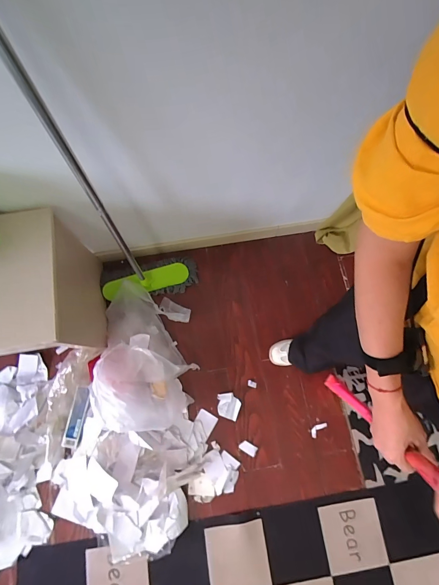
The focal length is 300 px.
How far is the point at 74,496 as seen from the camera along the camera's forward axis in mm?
1114

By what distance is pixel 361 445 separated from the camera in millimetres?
1187

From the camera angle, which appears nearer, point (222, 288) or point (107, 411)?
point (107, 411)

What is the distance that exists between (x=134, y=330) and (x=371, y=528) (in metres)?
1.185

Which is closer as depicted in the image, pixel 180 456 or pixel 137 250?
pixel 180 456

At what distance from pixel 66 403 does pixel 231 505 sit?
73.4 cm

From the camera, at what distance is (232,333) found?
1274 mm

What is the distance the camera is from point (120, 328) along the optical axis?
122.5 cm

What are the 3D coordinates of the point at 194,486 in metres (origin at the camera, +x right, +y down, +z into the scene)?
(-0.095, 0.747, 1.138)

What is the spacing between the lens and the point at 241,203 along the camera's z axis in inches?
44.38

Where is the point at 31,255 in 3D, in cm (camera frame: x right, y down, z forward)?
(-59.2, -11.8, 93.2)

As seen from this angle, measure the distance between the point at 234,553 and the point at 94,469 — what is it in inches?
23.87

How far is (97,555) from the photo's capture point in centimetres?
107.3

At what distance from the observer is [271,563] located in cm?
109.9

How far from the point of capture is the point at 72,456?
113.2cm

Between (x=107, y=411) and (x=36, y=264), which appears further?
(x=107, y=411)

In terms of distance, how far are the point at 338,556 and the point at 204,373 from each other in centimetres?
83.3

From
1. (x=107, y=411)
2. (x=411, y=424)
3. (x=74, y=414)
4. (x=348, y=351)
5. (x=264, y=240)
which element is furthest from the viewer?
(x=264, y=240)

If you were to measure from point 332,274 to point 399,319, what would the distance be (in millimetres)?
955

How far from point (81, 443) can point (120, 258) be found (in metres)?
0.764

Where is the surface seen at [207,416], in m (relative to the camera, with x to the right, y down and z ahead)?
(-0.047, 0.501, 1.193)

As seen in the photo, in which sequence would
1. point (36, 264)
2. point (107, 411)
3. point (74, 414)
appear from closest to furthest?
point (36, 264)
point (107, 411)
point (74, 414)

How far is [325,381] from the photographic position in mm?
1210
